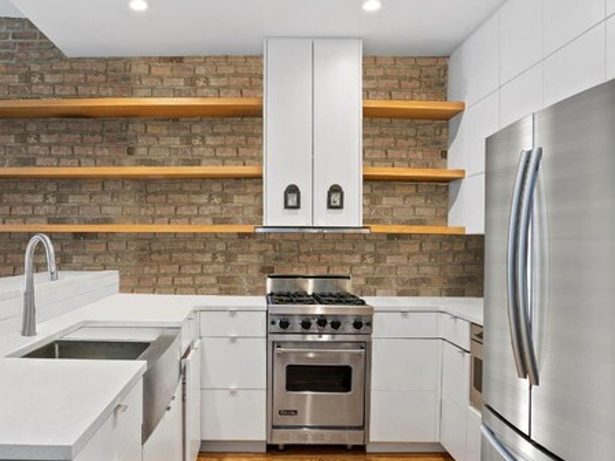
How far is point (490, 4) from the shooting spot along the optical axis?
10.1ft

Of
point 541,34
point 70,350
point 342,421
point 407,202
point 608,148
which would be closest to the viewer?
point 608,148

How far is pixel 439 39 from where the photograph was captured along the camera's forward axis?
3.57 m

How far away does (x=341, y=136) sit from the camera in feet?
11.2

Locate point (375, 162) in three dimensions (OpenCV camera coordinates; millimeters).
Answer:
(498, -505, 3838)

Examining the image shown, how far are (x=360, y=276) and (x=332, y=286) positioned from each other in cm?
23

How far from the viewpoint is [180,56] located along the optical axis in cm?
369

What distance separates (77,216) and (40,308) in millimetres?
1712

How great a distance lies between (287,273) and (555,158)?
2405 millimetres

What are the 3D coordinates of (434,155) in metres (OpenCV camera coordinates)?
(0.94, -0.56, 3.91)

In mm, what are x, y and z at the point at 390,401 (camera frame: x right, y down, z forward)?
(518, 1084, 3181)

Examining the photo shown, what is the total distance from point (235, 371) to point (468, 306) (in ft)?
5.02

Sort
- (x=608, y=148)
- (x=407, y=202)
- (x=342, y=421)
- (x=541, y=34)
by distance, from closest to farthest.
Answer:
(x=608, y=148)
(x=541, y=34)
(x=342, y=421)
(x=407, y=202)

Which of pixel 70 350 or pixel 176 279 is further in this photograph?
pixel 176 279

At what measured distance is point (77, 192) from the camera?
359 centimetres

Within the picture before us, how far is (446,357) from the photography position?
10.3 feet

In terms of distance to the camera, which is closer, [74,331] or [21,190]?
[74,331]

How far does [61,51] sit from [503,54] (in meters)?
3.01

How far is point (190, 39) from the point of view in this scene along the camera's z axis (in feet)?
11.1

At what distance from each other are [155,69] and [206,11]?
84 centimetres

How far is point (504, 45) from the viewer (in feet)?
9.87

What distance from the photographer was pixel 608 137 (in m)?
1.33

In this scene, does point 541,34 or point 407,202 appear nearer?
point 541,34
